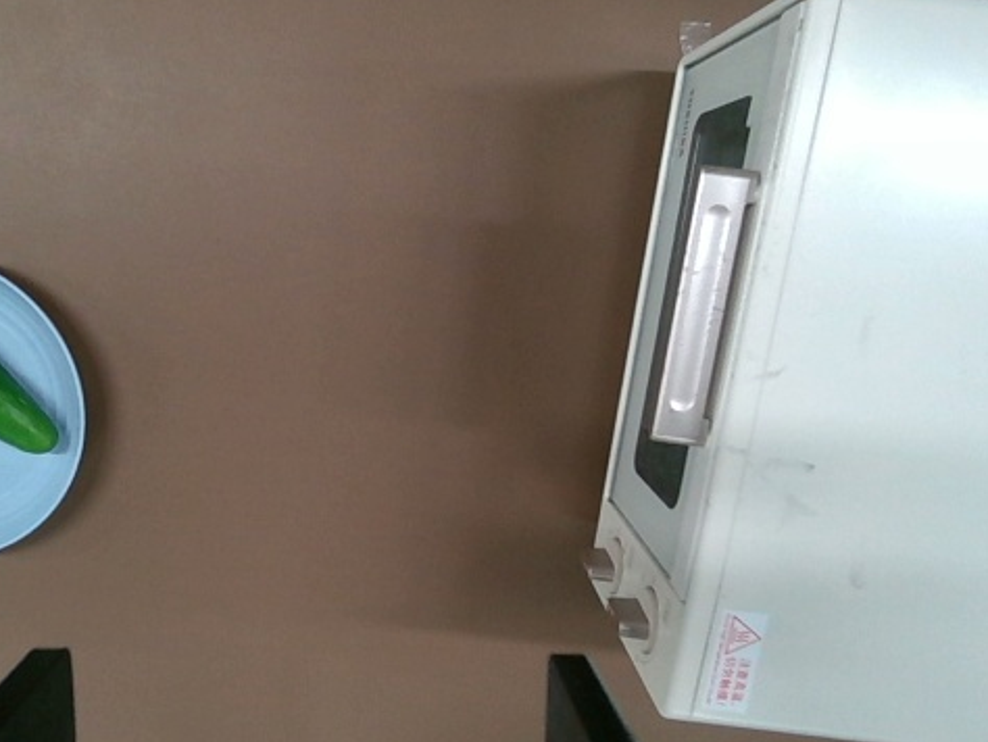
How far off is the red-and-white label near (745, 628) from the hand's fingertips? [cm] That's about 31.5 centimeters.
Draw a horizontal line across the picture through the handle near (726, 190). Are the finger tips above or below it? The finger tips appear below the handle near (726, 190) in the picture.
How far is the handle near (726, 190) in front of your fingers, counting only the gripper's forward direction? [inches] 9.2 inches more.
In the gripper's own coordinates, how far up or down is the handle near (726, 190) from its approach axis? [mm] You'd move 112 millimeters up.
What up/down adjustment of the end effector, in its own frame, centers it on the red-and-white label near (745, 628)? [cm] Move the gripper 10.0 centimeters down.
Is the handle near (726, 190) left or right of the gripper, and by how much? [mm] It comes to 171 millimeters to the right.
